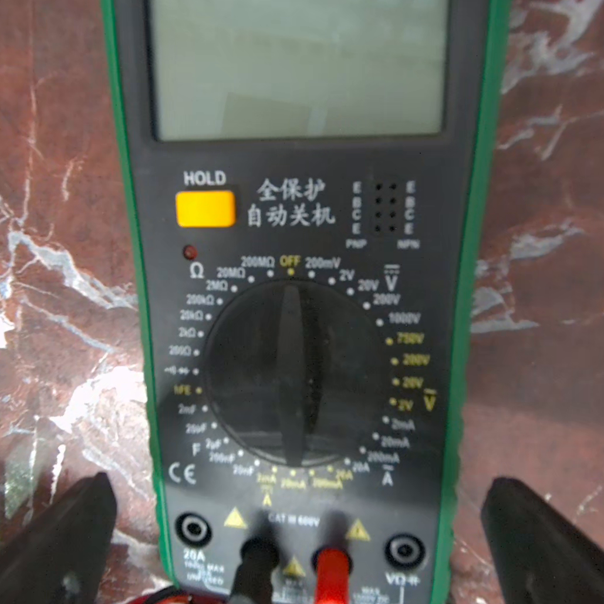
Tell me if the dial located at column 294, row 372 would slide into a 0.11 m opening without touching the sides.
yes

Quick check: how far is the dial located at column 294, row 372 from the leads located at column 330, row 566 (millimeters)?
48 mm

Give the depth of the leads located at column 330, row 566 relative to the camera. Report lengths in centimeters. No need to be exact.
10 cm

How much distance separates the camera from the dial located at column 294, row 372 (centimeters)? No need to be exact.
9 cm

